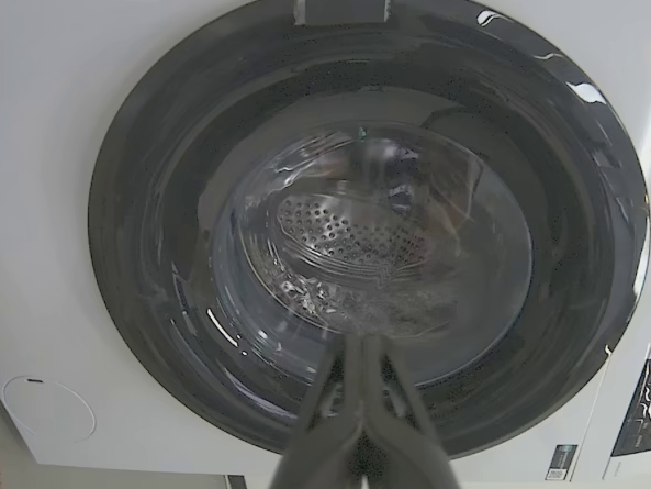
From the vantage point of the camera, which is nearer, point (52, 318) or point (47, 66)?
point (47, 66)

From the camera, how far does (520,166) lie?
447mm

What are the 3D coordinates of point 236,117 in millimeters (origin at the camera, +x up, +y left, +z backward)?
(100, 69, -454)

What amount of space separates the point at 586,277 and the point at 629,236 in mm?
51

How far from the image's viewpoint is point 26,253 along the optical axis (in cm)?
56.5

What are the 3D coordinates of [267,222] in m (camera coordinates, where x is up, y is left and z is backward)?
(0.020, 0.055, -0.539)

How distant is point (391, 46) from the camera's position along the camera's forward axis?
1.331ft

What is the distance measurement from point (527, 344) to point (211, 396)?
1.131 ft

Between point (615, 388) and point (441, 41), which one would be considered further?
point (615, 388)

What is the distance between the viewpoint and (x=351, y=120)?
0.456 m

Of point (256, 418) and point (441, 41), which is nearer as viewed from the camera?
point (441, 41)

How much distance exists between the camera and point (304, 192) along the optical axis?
52.2 cm

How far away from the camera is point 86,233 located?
54.2 cm

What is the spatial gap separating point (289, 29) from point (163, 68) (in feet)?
0.334

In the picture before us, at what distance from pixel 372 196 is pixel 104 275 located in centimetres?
26.1

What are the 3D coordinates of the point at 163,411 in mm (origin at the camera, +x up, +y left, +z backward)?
(-203, 196, -654)

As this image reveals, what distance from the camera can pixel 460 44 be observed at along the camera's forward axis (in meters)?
0.397

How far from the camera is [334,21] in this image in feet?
1.296

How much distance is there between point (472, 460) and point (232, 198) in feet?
1.399

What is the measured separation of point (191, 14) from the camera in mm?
438

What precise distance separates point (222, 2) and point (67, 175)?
0.695 ft
